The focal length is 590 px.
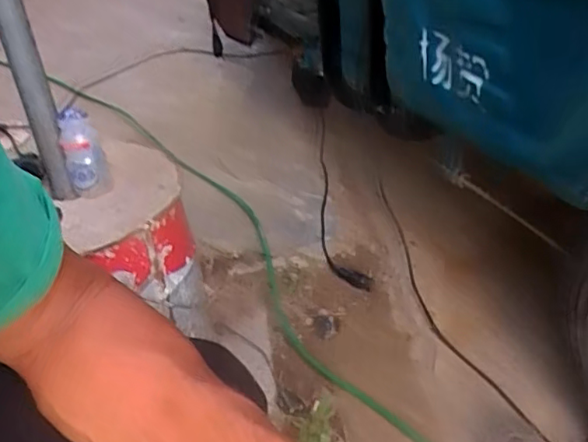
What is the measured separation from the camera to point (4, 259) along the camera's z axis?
325mm

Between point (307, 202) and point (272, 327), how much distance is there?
0.319m

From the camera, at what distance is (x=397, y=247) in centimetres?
108.1

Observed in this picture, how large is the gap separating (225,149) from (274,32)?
0.332 metres

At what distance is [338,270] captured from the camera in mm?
1073

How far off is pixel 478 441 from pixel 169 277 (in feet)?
1.437

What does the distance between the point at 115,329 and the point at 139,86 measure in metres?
1.208

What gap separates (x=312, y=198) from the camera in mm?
1225

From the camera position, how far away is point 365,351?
94.3cm

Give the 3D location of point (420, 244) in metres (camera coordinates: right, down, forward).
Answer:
(0.233, 0.044, 1.093)

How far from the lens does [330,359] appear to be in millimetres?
950

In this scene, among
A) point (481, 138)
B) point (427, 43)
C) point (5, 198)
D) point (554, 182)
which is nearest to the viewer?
point (5, 198)

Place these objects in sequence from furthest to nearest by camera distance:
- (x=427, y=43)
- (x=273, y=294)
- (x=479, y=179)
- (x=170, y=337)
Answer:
(x=273, y=294) > (x=479, y=179) > (x=427, y=43) > (x=170, y=337)

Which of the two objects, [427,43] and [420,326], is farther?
[420,326]

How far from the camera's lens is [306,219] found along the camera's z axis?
1.169 meters

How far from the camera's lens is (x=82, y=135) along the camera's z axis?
66.0cm

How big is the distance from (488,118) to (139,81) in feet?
3.473

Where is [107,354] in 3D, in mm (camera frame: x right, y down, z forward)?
(-121, 86, 385)

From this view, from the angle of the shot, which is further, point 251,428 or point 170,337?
point 170,337

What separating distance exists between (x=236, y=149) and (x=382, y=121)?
1.553 feet

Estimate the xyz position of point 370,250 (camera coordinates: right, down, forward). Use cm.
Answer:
(14.4, 5.5, 111.4)

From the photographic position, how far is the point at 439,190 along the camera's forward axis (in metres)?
1.017

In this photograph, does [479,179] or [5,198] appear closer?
[5,198]
